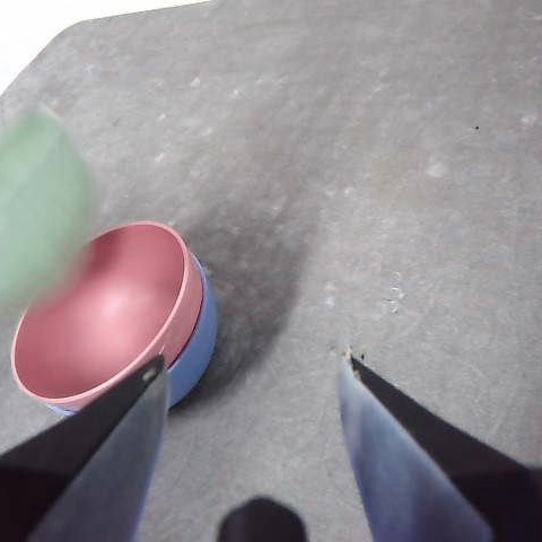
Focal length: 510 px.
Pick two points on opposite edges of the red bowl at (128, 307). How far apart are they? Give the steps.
Physical span ~ 14.5 cm
Edge pixels: (11, 360), (197, 269)
Apparent span = sqrt((197 - 11)**2 + (360 - 269)**2) = 207 px
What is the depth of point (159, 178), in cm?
57.7
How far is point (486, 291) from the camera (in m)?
0.358
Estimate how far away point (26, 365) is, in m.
0.363
